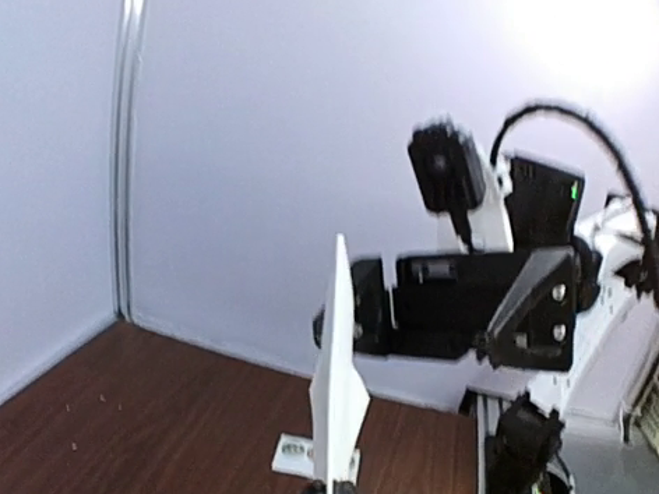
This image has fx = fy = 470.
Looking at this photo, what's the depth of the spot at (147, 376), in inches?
28.2 inches
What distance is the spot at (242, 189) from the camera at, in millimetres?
792 millimetres
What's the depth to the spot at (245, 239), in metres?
0.818 metres
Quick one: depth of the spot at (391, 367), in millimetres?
815 millimetres
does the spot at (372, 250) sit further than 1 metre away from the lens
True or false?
False
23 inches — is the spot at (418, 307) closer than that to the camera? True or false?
True
